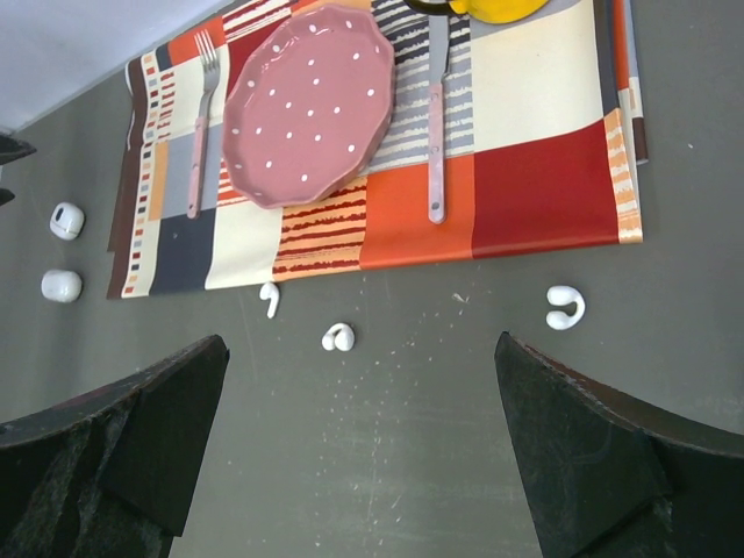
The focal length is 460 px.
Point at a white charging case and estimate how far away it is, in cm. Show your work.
Position in the image: (68, 217)
Opposite edges: (58, 235), (75, 206)
Span in pixels = sqrt((75 - 58)^2 + (235 - 206)^2) = 34 px
Physical span: about 4.5 cm
Distance = focal length * physical span / span in pixels = 460 * 4.5 / 34 = 60.9 cm
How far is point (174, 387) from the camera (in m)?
0.109
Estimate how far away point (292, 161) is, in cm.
42.1
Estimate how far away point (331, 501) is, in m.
0.352
